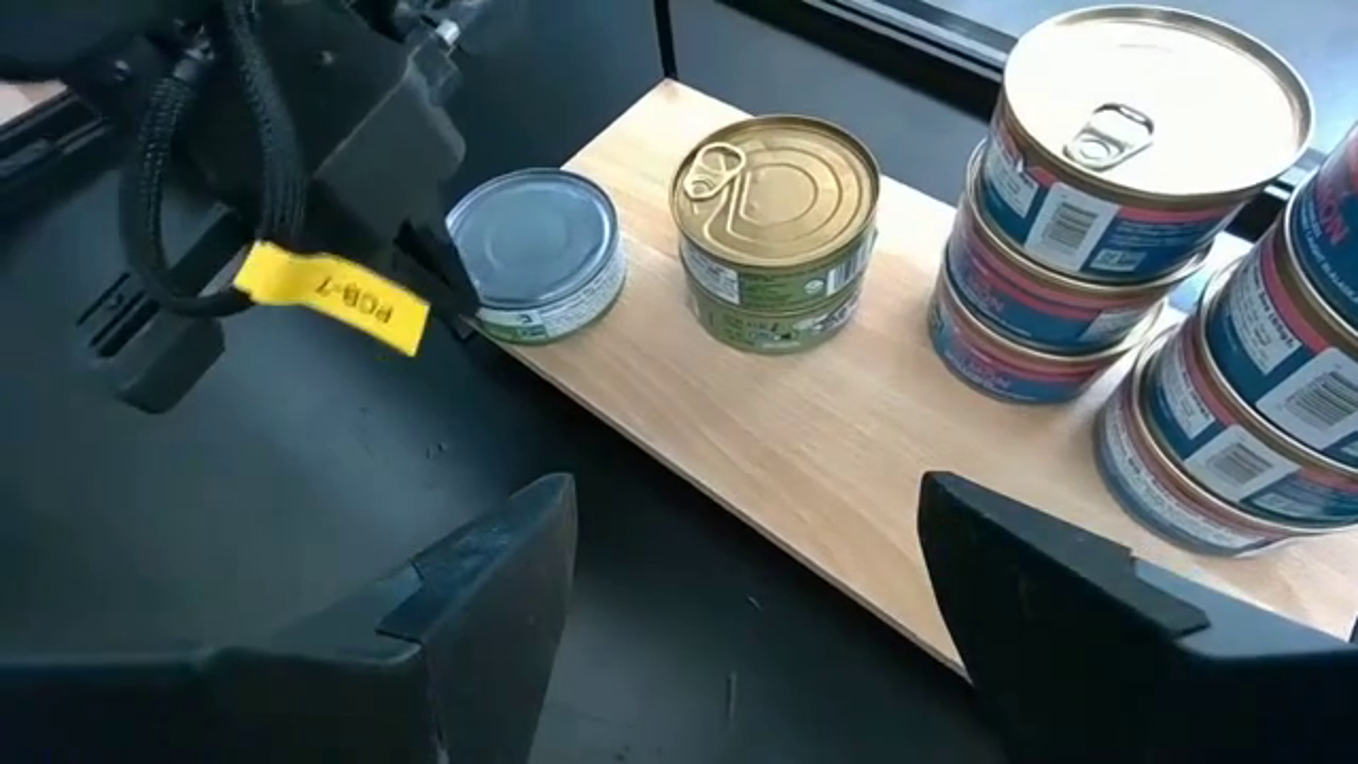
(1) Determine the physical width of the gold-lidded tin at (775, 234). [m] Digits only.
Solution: 0.080
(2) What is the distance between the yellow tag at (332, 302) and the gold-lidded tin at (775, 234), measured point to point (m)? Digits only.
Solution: 0.158
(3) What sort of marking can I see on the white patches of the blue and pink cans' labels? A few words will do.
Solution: Black barcode stripes
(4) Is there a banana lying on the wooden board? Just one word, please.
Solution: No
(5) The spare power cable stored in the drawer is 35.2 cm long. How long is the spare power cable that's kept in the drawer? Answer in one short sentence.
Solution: The spare power cable is 35.2 cm long.
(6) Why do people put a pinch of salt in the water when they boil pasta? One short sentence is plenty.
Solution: Salt in the water seasons the pasta as it cooks.
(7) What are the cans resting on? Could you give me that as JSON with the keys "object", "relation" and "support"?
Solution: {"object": "cans", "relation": "on", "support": "wooden board"}
